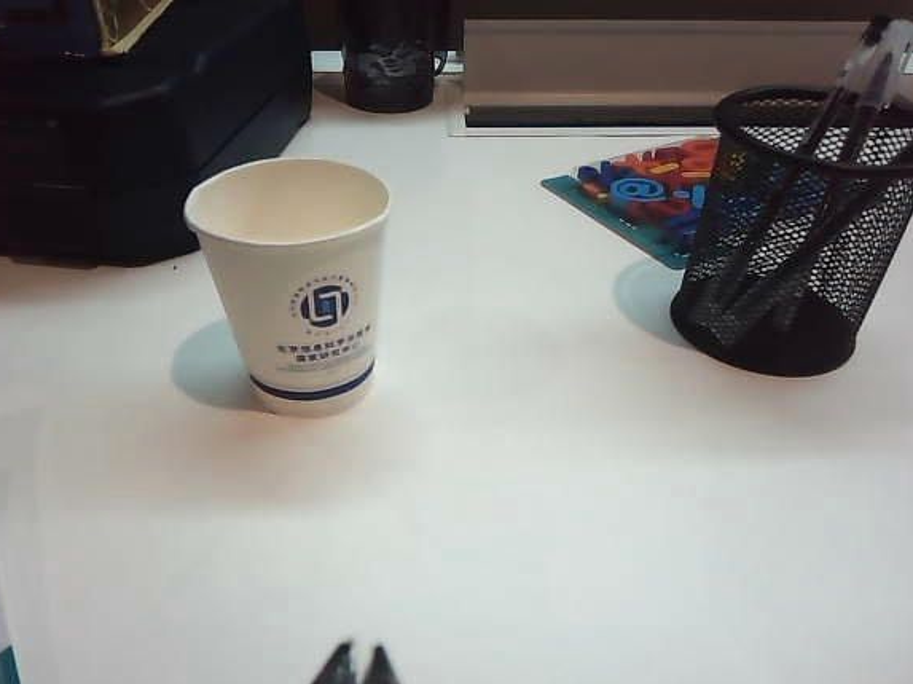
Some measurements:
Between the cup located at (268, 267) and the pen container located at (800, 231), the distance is twenty centimetres.
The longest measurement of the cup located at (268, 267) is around ten centimetres.
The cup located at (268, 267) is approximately six centimetres in width.
